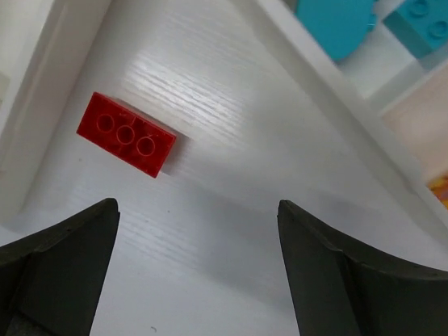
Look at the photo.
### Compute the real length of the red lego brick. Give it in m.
0.063m

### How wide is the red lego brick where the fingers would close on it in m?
0.032m

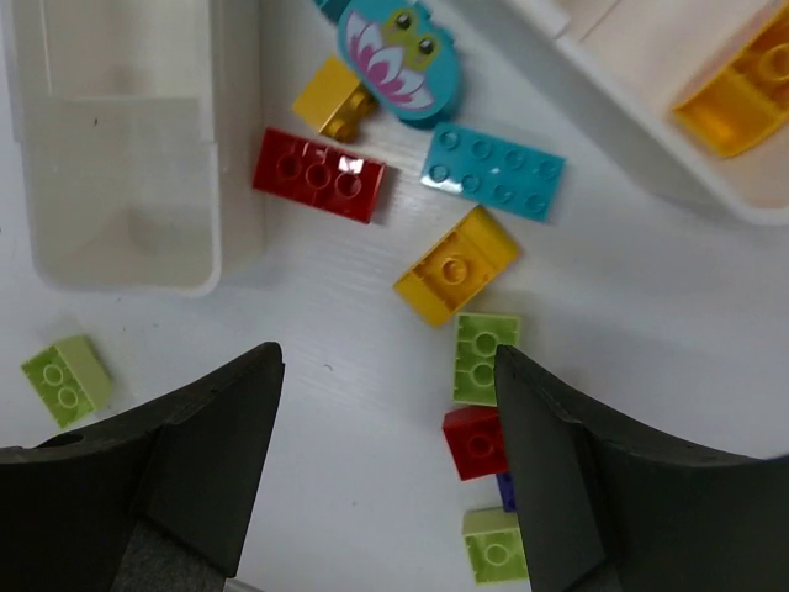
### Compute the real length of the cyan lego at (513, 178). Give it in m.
0.062m

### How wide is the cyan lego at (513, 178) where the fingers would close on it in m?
0.031m

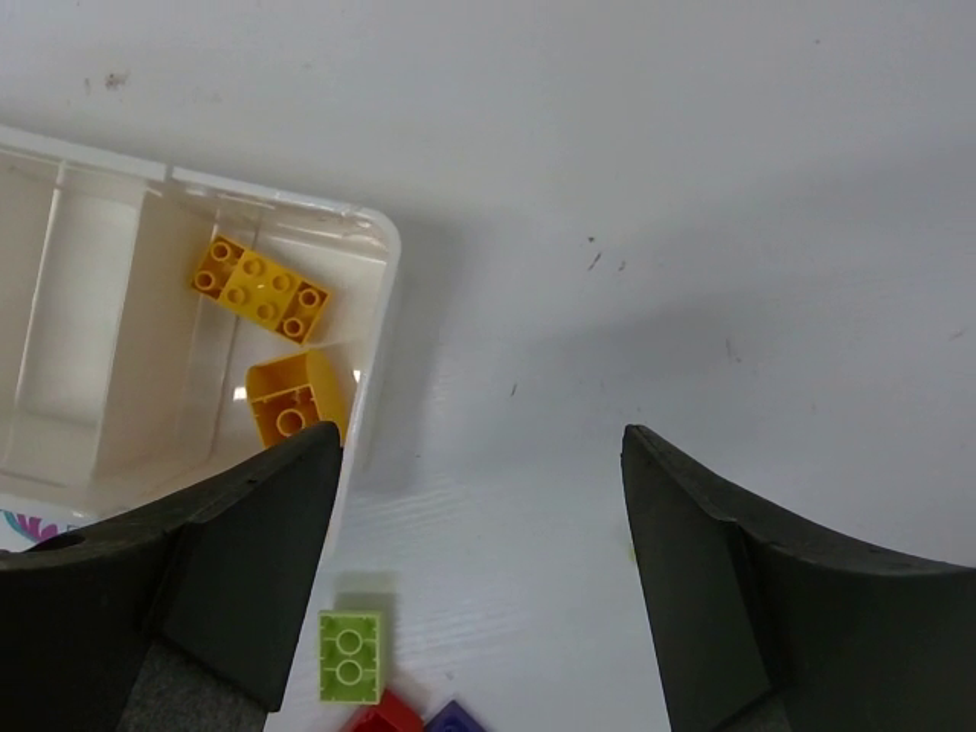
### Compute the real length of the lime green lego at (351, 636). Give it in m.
0.047m

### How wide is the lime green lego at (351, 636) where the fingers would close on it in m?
0.031m

